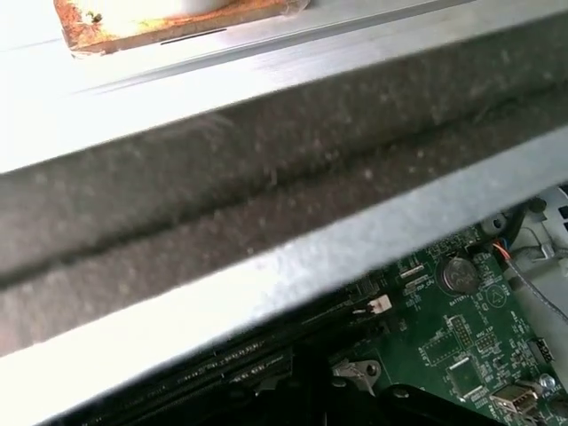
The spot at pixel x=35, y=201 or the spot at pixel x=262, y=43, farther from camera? the spot at pixel x=262, y=43
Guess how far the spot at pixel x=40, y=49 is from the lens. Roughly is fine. 21 cm
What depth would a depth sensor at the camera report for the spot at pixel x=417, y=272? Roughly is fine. 19 cm
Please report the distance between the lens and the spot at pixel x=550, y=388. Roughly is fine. 19 cm
